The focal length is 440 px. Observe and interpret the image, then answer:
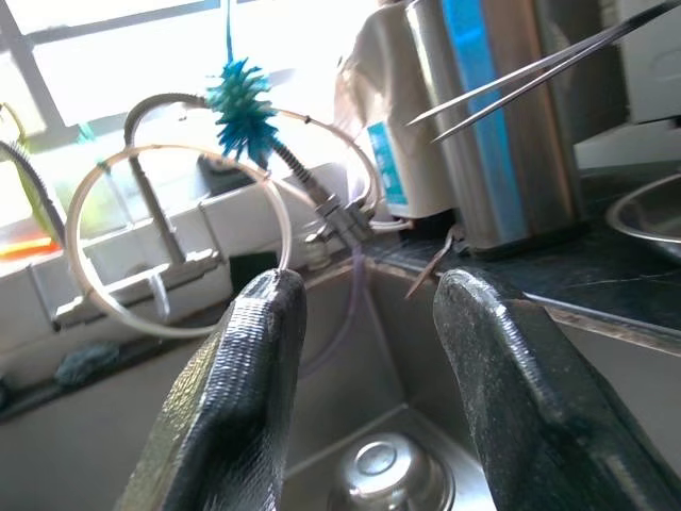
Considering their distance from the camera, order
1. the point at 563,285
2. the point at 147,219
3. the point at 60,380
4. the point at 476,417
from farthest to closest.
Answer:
the point at 147,219, the point at 60,380, the point at 563,285, the point at 476,417

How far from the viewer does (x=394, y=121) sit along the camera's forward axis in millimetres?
458

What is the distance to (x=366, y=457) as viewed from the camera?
48.5 cm

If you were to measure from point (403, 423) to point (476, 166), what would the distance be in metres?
0.35

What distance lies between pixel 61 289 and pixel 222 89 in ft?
0.98

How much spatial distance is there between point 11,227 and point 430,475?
1.872 ft

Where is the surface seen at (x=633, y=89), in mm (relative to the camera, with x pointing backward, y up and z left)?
(-564, 223, -387)

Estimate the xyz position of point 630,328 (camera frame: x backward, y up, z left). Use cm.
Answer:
(-23.7, -3.9, -16.1)

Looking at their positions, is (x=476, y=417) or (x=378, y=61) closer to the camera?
(x=476, y=417)

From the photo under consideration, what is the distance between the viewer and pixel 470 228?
0.40 metres

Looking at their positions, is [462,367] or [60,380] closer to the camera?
[462,367]

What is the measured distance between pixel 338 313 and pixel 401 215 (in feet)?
0.49

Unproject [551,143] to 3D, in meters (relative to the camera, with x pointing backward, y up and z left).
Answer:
(-0.368, 0.099, -0.181)

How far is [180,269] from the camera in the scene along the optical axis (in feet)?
1.60

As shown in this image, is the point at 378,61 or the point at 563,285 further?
the point at 378,61

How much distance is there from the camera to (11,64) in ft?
1.56

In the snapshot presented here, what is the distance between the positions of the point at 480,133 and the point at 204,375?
0.36 metres

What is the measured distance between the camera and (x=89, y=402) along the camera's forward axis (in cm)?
45.8

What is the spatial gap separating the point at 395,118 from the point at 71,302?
15.78 inches

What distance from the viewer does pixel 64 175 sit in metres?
0.49

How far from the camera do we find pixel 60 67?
495mm

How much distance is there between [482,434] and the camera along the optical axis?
0.08 metres

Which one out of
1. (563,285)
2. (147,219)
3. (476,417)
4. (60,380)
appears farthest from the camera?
(147,219)
